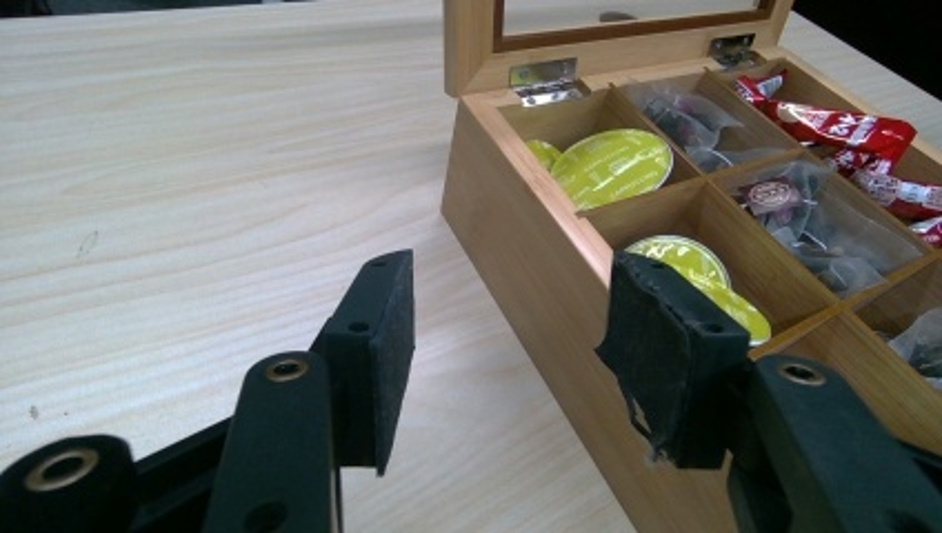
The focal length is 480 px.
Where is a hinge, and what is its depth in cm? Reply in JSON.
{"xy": [545, 83], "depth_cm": 23.0}
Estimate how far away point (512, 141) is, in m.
0.198
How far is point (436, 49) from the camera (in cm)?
37.6
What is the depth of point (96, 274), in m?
0.215
